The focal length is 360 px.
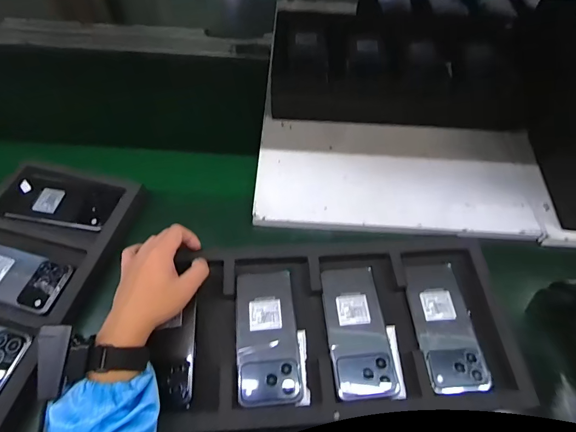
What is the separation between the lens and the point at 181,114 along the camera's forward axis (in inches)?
30.70

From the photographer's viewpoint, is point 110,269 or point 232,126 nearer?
point 110,269

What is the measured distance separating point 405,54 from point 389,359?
536mm

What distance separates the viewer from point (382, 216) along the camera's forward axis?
0.573 meters

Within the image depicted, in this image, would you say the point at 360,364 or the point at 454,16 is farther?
the point at 454,16

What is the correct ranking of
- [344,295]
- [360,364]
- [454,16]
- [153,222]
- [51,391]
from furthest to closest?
[454,16], [153,222], [344,295], [360,364], [51,391]

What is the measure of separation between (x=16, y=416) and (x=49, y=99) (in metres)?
0.503

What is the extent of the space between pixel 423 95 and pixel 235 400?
1.935 feet

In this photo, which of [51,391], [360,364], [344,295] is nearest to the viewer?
[51,391]

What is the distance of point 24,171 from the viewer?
22.85 inches

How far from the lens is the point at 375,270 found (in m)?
0.492

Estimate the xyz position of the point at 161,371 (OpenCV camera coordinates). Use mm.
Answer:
(-141, 174, 398)

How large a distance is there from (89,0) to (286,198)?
134.9 centimetres

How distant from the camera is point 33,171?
1.900ft

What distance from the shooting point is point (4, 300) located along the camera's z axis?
1.557ft

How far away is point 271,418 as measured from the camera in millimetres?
398

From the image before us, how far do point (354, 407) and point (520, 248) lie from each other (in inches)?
14.87

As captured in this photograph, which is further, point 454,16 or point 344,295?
point 454,16

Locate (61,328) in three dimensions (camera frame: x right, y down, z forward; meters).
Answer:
(-0.224, 0.111, 0.351)

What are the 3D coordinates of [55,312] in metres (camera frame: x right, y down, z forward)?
(-0.304, 0.126, 0.466)

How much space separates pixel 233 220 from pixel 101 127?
36.8 centimetres

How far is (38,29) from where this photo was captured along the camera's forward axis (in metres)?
0.838

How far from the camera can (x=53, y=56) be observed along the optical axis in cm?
63.0
